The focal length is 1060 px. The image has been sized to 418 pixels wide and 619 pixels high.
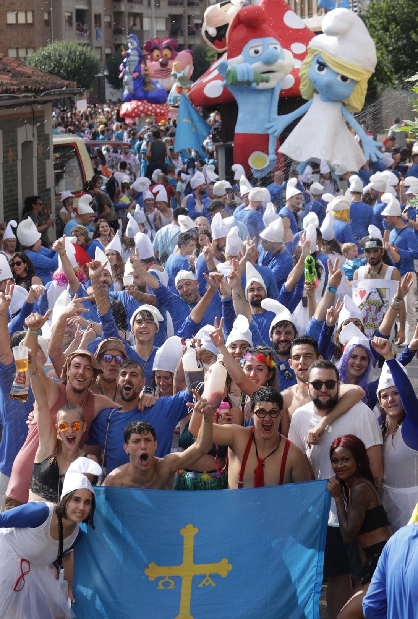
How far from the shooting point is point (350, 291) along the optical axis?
9847 mm

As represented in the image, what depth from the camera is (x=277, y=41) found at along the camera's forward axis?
22113 millimetres

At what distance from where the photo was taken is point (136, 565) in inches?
222

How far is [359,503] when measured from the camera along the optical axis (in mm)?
5460

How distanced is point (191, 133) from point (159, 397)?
65.4 ft

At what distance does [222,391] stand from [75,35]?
7393 cm

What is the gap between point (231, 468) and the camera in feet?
19.5

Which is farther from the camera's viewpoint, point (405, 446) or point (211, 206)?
point (211, 206)

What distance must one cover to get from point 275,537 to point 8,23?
65423 millimetres

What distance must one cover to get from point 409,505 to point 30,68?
53.6 ft

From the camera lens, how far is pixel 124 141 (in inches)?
1072

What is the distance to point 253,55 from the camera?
21.8 metres

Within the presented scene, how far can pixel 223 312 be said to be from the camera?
869cm

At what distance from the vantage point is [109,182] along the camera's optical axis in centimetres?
2078

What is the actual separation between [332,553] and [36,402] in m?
1.91

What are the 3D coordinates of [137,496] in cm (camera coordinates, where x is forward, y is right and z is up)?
(571, -38, -101)

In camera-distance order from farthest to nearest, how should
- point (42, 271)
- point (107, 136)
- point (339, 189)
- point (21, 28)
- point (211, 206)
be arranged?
point (21, 28)
point (107, 136)
point (339, 189)
point (211, 206)
point (42, 271)

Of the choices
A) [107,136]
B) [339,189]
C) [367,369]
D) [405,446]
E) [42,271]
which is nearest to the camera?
[405,446]

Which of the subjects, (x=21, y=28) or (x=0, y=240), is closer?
(x=0, y=240)

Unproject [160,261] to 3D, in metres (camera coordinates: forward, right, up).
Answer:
(13.01, -0.59, 0.59)

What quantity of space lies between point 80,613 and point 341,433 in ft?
5.74

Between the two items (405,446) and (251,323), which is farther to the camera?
(251,323)

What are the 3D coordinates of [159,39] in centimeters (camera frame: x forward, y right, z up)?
(5163, -238, 1306)
